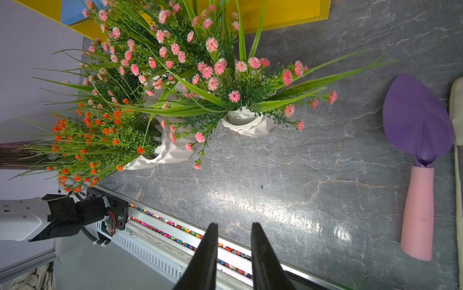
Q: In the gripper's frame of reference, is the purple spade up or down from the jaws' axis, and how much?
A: 16 millimetres up.
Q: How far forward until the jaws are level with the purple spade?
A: About 113 millimetres.
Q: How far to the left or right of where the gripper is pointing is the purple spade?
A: 214 millimetres to the right.
